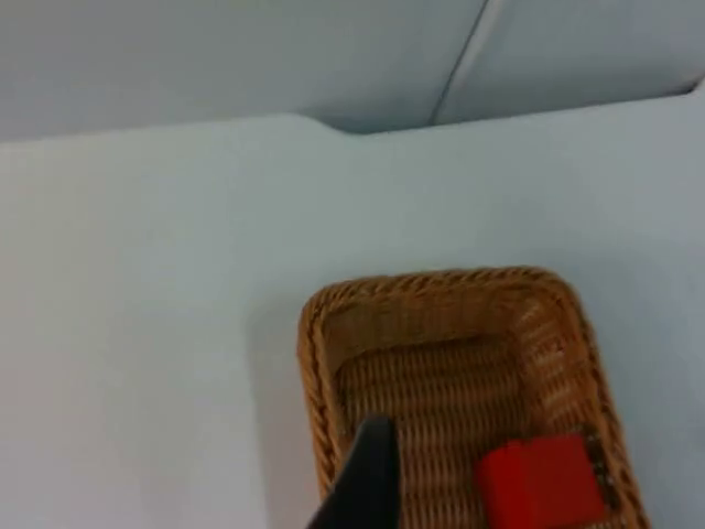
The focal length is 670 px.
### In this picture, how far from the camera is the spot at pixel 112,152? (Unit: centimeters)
48.6

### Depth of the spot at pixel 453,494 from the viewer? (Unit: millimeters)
423

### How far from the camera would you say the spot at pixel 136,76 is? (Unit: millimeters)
449

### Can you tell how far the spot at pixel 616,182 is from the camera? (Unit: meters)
0.572

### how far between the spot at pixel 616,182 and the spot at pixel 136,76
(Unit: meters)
0.387

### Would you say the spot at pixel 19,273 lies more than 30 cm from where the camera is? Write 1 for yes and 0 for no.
1

